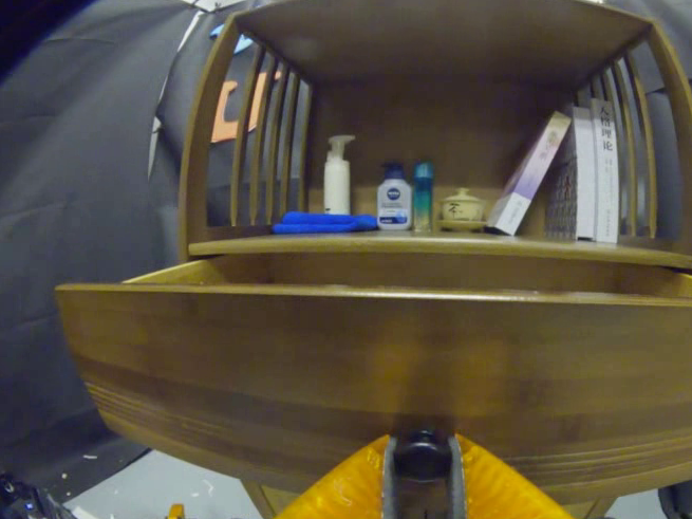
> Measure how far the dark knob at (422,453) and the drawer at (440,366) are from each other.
In the real scene, the dark knob at (422,453) and the drawer at (440,366) are separated by 4.2cm, point to point.
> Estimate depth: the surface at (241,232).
Relative to the camera, the surface at (241,232) sits at a depth of 45.3cm.
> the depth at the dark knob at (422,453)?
Relative to the camera, the dark knob at (422,453) sits at a depth of 10.8cm.
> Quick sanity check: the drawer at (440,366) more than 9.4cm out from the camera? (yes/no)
Yes
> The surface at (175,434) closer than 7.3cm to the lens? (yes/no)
No
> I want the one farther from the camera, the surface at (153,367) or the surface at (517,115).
When the surface at (153,367) and the surface at (517,115) are compared by camera distance, the farther is the surface at (517,115).
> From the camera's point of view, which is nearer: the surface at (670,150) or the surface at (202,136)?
Looking at the surface at (670,150) and the surface at (202,136), what sits nearer the lens is the surface at (202,136).
